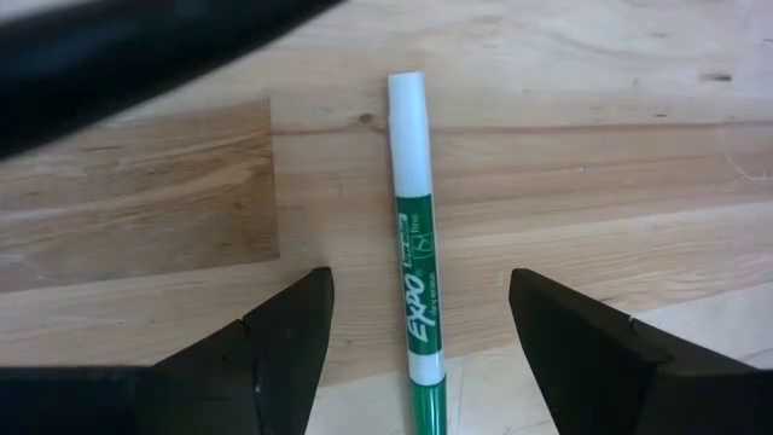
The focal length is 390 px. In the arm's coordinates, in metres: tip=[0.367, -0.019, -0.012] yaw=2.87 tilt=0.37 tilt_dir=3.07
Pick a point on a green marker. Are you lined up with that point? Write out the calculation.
Green marker: at (411, 261)
Spot straight below the gripper: (425, 289)
Gap right in the image ≈ -0.008 m
Gap up in the image ≈ 0.012 m
Image right, in the arm's axes = (cos(yaw), sin(yaw)) = (cos(2.87), sin(2.87)) = (-0.963, 0.268)
Image up, in the arm's axes = (-sin(yaw), cos(yaw)) = (-0.268, -0.963)
Move = gap right × image right + gap up × image up = -0.008 × (-0.963, 0.268) + 0.012 × (-0.268, -0.963) = (0.004, -0.014) m
Target = tip + move = (0.367, -0.019) + (0.004, -0.014) = (0.371, -0.033) m
Length of the move = √(0.004² + (-0.014)²) = 0.015 m
Lined up (within 0.02 m)? 0.015 < 0.02, so yes
